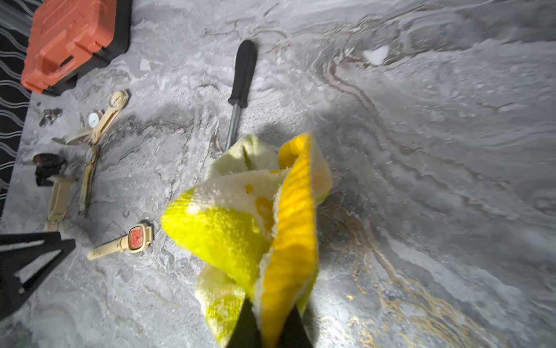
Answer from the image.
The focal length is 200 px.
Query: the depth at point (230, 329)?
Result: Its depth is about 0.092 metres.
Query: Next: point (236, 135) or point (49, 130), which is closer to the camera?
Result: Going with point (236, 135).
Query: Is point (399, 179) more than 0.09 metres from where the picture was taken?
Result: Yep
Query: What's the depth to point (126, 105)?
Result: Somewhere near 0.327 metres.
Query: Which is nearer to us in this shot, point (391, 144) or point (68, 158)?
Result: Pretty sure it's point (391, 144).
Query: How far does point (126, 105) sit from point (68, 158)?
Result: 0.182 metres
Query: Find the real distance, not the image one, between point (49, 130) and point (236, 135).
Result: roughly 0.513 metres
